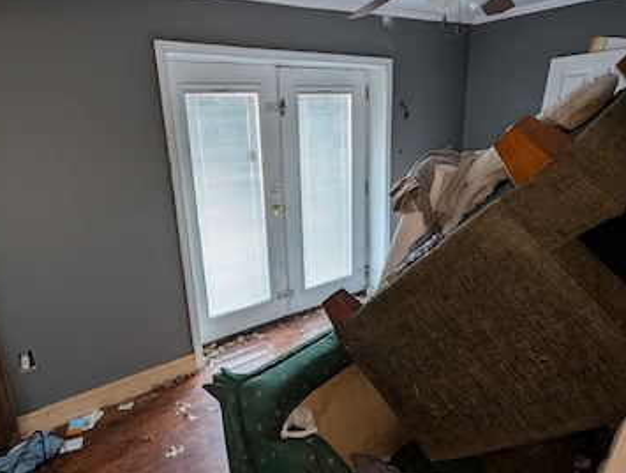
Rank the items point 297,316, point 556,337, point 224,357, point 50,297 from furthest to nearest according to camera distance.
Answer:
point 297,316
point 224,357
point 50,297
point 556,337

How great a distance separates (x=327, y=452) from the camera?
100 cm

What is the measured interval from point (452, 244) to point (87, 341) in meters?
2.04

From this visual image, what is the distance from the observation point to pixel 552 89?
10.7 ft

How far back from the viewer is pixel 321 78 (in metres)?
2.84

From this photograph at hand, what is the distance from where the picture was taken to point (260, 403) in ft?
3.53

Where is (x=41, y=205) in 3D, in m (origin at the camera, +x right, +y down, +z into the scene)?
(-1.34, -0.15, 1.85)

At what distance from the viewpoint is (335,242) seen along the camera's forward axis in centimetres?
330

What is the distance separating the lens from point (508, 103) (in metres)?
3.50

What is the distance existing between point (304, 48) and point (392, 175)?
1.25 m

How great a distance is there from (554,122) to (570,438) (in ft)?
3.34

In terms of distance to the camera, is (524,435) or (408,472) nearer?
(524,435)

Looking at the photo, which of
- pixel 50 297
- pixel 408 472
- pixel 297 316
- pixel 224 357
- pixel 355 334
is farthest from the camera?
pixel 297 316

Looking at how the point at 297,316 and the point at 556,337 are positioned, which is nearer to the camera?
the point at 556,337

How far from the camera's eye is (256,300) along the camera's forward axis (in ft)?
9.55

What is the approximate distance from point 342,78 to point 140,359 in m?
2.37

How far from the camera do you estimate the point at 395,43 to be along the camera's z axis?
308 centimetres

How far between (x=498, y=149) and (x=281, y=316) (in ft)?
8.19

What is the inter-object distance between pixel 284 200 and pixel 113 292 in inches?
50.9

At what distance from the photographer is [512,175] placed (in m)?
0.83

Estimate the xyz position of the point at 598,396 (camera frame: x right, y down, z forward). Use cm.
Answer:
(59, 34, 85)

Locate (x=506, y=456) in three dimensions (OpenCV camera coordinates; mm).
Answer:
(621, 715, 1293)

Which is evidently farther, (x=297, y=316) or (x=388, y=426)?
(x=297, y=316)
